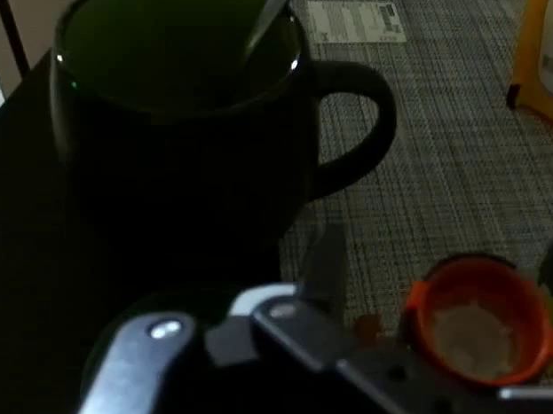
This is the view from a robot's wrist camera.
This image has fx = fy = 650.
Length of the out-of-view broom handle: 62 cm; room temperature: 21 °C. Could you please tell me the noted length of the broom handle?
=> It is 62 cm.
What's the distance from my viewpoint to the surface at x=232, y=294 (centimeters)? A rough figure will do.
=> Approx. 29 cm
From where the camera stands, is the surface at x=114, y=408 or the surface at x=455, y=189 closer?
=> The surface at x=114, y=408
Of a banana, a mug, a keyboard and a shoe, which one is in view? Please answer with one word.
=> Mug
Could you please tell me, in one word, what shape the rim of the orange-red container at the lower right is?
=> Round
quick check: the surface at x=51, y=195 or the dark green mug located at x=188, y=152 closer to cam?
=> The dark green mug located at x=188, y=152
How far off is the surface at x=285, y=317 from whoever took this picture (centimeters)? A rough figure will do.
=> Approx. 11 cm
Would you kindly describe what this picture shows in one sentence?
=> A robot gripper is in front of a large dark mug with a utensil in it, with a small orange-red container to the right on a grey woven surface.
